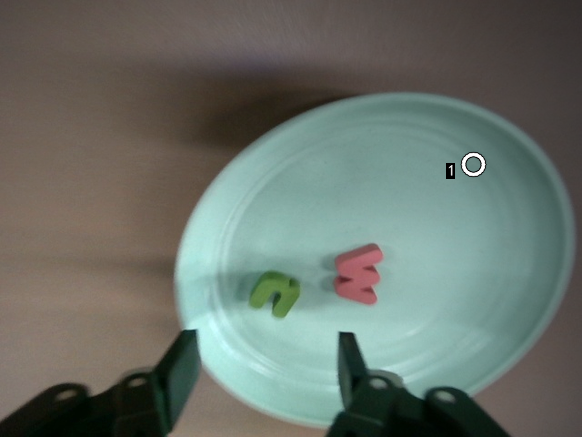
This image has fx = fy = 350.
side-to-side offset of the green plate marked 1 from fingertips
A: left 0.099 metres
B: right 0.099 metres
B
